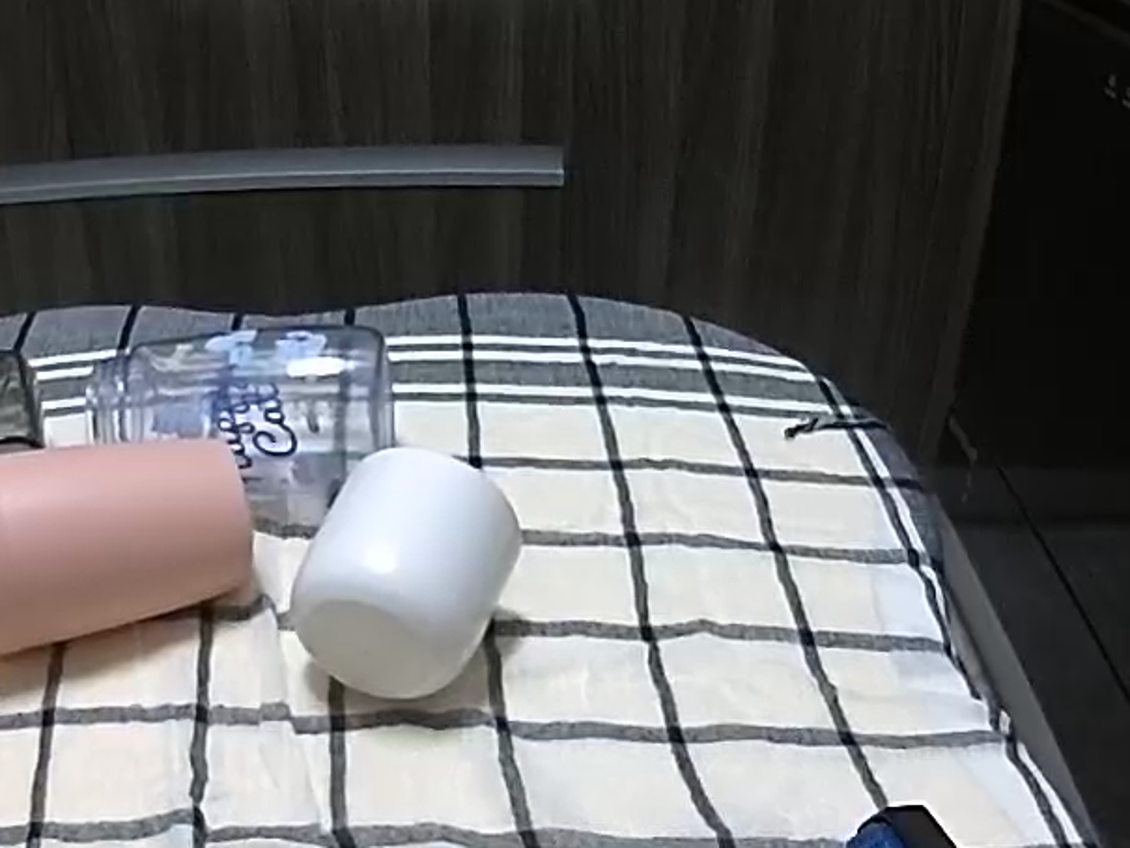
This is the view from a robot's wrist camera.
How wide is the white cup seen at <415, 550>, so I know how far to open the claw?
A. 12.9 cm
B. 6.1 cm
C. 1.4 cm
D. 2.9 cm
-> B. 6.1 cm
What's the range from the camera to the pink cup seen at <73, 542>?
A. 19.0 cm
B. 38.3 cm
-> B. 38.3 cm
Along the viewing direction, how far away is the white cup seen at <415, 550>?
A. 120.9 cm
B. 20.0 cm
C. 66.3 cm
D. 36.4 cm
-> D. 36.4 cm
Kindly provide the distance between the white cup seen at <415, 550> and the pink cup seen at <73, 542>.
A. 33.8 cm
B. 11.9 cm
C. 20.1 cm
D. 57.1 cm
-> B. 11.9 cm
